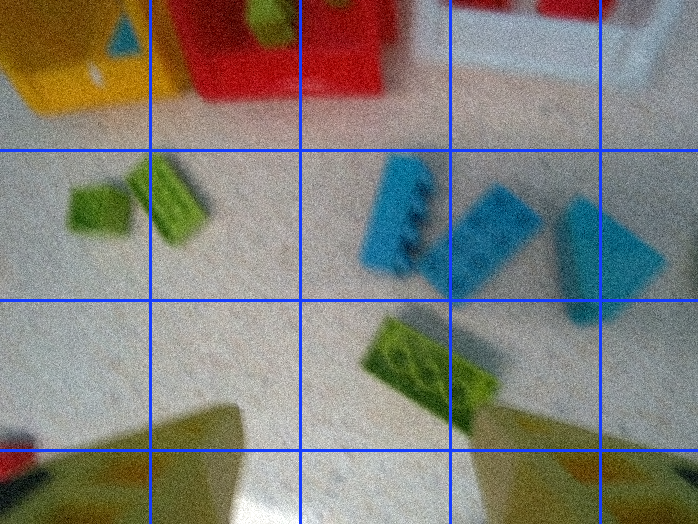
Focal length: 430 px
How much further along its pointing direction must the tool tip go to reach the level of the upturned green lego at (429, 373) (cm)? 10.2 cm
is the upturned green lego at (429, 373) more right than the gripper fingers Yes
